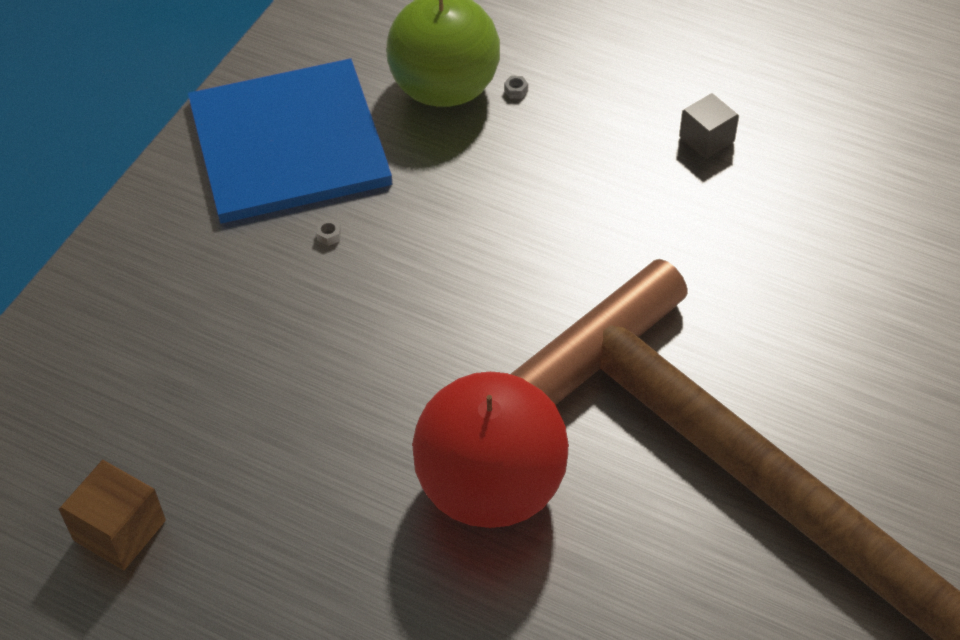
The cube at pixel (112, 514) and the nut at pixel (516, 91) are 14.3 inches apart.
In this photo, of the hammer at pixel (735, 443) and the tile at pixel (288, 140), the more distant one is the tile.
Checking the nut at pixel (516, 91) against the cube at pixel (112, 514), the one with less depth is the cube.
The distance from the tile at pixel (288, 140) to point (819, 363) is 13.1 inches.
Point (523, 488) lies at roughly 27.9 inches from the camera.
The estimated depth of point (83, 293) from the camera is 33.3 inches.
